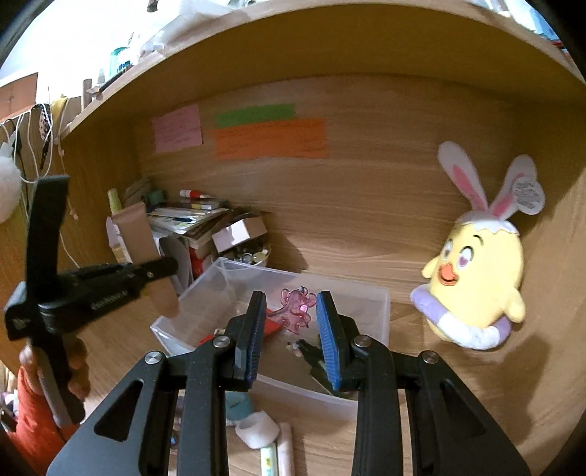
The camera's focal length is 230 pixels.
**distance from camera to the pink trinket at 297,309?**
128 millimetres

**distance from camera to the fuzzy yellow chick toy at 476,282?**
190 millimetres

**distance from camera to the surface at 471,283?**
195 millimetres

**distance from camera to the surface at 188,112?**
361 millimetres

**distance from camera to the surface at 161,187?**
477 millimetres

